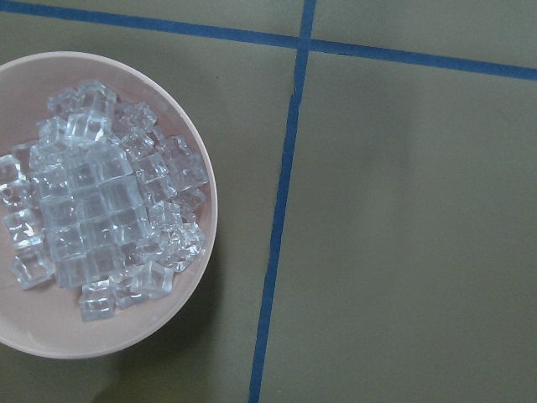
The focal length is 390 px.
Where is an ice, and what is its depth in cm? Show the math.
Position in the image: (96, 301)
Opposite edges: (92, 283), (100, 318)
Size in the image = √((100 - 92)² + (318 - 283)²) = 36 px
Physical size ≈ 2.8 cm
Depth = focal length × physical size / size in the image = 390 × 2.8 / 36 = 30.3 cm
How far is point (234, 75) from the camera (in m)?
0.34
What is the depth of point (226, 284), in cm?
35.0
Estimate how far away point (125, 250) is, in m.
0.30
